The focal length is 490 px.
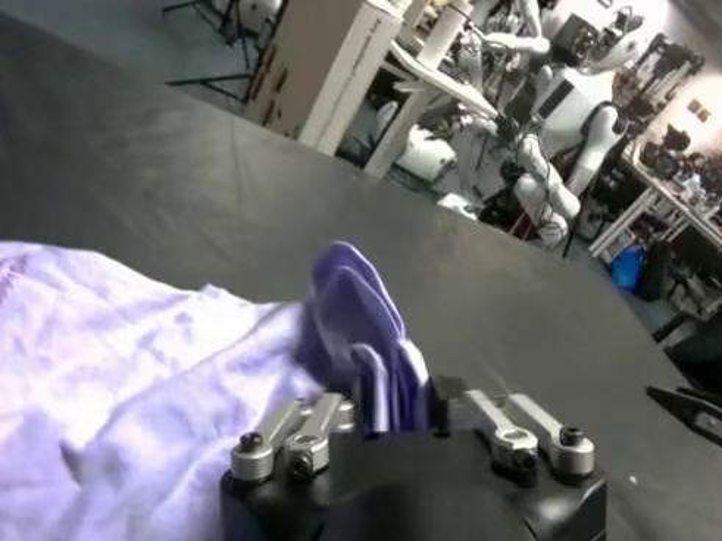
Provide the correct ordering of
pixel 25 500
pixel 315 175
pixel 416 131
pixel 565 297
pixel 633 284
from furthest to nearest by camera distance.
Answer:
pixel 633 284 → pixel 416 131 → pixel 565 297 → pixel 315 175 → pixel 25 500

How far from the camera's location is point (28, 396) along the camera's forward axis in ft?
0.697

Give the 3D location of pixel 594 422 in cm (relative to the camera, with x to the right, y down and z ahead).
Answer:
(22.7, 14.7, 45.6)

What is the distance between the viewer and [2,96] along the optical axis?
35.5cm

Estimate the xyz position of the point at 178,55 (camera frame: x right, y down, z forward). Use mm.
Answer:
(-948, -1120, 2536)

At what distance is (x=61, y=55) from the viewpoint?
0.430 metres

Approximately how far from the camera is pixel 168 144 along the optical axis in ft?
1.380

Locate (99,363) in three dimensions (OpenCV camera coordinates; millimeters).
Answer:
(-129, 46, 241)

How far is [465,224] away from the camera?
2.141ft

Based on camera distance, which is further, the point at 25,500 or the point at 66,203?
the point at 66,203

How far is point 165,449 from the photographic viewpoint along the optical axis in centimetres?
22.2

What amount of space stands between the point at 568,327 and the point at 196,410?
48.3cm

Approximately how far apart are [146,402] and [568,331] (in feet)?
1.617

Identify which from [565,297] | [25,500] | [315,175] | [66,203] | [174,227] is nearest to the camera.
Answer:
[25,500]

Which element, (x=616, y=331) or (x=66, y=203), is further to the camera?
(x=616, y=331)

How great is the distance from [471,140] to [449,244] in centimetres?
397.0

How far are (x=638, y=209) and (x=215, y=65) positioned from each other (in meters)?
3.060

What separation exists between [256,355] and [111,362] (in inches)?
2.98

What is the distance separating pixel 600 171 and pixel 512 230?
1.478 ft

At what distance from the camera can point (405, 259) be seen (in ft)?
1.623

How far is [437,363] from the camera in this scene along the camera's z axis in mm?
398

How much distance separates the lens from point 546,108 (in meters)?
1.923

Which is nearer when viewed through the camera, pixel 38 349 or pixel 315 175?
pixel 38 349
